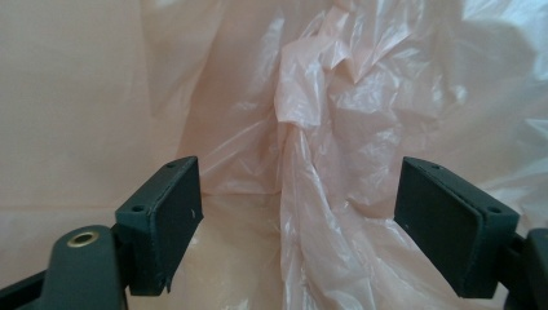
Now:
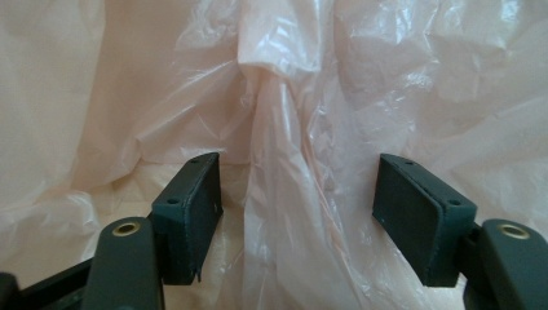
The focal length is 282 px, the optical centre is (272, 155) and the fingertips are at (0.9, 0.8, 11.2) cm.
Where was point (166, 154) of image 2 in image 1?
[216, 187]
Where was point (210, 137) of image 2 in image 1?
[247, 174]
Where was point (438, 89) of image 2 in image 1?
[402, 143]
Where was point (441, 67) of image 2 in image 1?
[403, 129]
